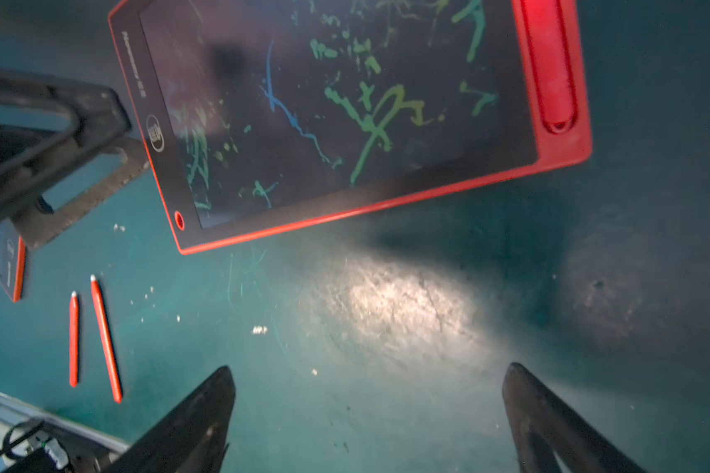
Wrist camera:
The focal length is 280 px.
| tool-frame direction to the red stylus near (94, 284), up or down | down |
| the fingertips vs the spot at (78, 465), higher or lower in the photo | higher |
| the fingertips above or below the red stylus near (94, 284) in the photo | below |
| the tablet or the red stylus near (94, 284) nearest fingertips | the tablet |
